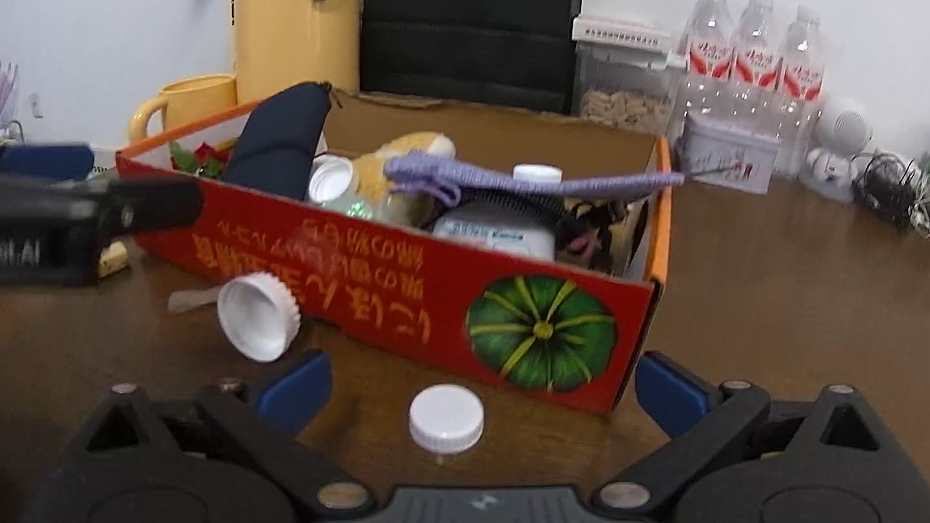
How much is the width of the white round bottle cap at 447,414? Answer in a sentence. The white round bottle cap at 447,414 is approximately 1.1 inches in width.
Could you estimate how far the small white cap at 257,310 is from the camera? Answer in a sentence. The z-distance from the camera to the small white cap at 257,310 is 8.1 inches.
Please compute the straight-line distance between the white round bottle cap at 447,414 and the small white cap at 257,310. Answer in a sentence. The segment joining the white round bottle cap at 447,414 and the small white cap at 257,310 has a length of 4.0 inches.
